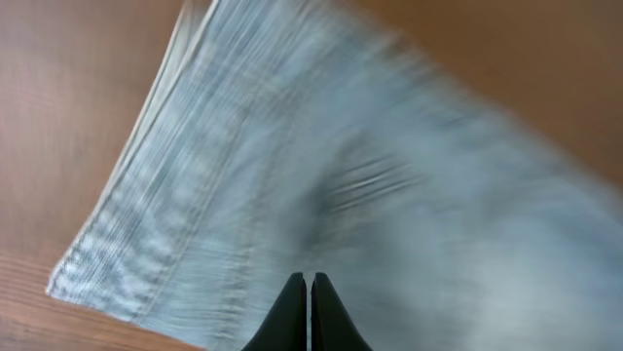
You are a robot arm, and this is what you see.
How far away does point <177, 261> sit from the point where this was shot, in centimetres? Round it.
I'd say 17 centimetres.
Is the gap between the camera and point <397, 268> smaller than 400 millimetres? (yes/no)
Yes.
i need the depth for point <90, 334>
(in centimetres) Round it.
Roughly 16 centimetres from the viewpoint.
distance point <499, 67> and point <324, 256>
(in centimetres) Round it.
Just about 20 centimetres.
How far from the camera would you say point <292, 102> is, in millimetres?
Approximately 186 millimetres.
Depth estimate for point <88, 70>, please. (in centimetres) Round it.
15 centimetres or so.
